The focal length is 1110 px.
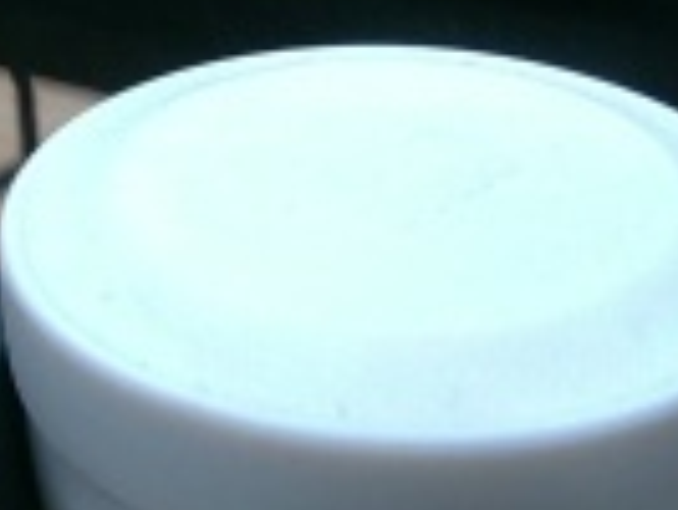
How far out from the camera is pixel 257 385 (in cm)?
6.1

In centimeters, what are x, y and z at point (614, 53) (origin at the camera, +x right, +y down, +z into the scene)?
(5.7, -4.2, 23.5)

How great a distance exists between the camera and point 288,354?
0.06 meters

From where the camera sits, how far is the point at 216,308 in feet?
0.22

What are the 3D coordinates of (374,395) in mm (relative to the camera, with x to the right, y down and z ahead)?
(2, 8, 61)

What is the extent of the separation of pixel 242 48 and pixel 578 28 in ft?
0.25

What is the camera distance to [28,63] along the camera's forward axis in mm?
237

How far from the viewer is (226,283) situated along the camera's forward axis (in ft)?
0.23

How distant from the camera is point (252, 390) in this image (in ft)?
0.20

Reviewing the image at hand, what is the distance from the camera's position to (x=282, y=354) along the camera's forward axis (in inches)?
2.49

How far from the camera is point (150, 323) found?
66mm

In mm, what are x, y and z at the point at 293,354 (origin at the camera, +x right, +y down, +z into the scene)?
(-3, 6, 63)

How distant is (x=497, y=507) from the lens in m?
0.06

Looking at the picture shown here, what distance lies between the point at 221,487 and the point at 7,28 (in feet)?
0.65
